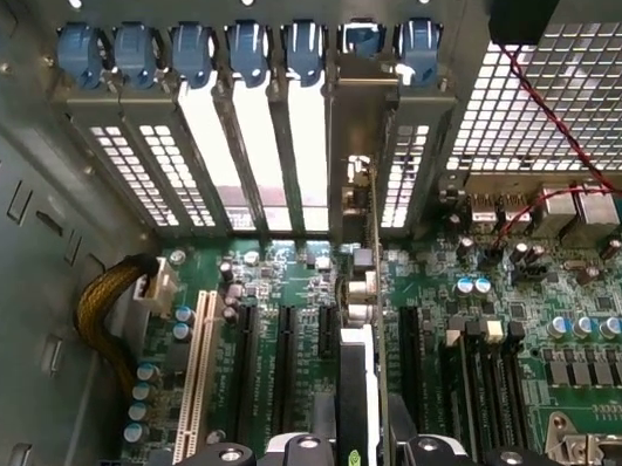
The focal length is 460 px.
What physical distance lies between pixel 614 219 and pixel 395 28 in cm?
15.6

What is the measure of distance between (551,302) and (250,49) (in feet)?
0.64

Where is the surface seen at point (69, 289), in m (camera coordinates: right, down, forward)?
(-0.099, 0.023, 0.191)

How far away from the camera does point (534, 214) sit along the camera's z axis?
0.809ft

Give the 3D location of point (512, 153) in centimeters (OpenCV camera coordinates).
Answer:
(9.8, -3.9, 22.2)

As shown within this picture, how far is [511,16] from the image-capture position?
0.14 metres

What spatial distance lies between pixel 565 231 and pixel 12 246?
25.4cm

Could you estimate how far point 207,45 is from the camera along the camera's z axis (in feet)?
0.53

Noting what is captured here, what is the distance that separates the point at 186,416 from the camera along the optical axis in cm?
21.1

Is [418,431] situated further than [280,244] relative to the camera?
No

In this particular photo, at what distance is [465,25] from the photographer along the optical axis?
15.0 centimetres

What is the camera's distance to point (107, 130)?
185mm

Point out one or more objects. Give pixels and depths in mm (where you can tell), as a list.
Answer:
- gpu (356,413)
- case (16,239): 160 mm
- motherboard (511,334): 214 mm

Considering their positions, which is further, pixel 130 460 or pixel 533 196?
pixel 533 196

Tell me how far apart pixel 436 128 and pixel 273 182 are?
8.0 cm

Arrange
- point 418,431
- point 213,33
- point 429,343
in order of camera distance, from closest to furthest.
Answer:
point 213,33
point 418,431
point 429,343

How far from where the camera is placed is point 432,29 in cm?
15.2

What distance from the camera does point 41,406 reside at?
0.17 meters
